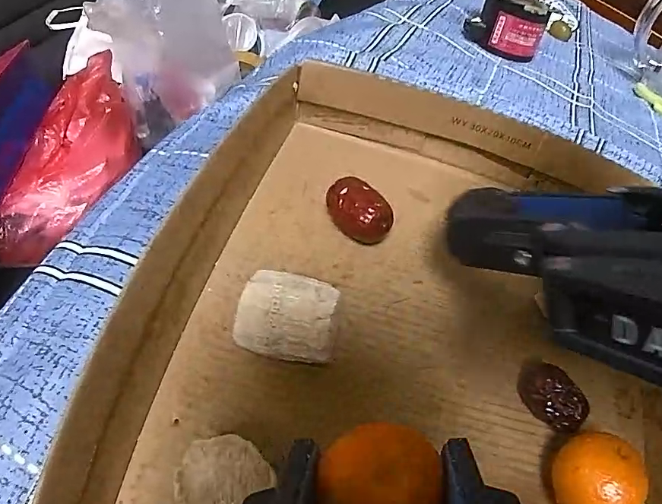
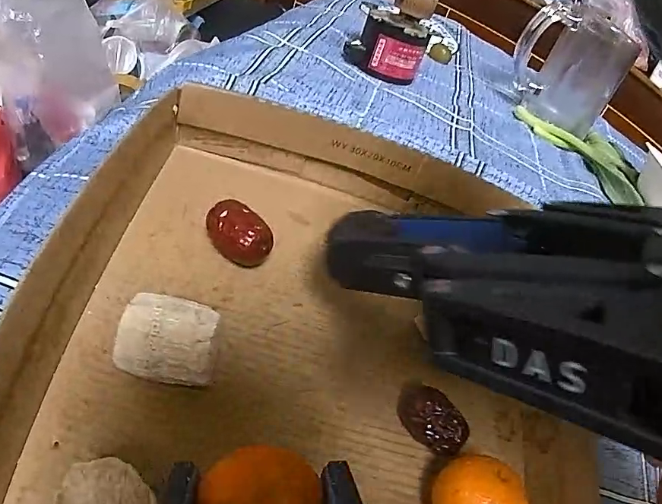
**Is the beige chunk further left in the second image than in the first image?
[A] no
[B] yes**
[B] yes

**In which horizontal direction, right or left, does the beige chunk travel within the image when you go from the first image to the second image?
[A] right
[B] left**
[B] left

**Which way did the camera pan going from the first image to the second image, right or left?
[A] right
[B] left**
[A] right

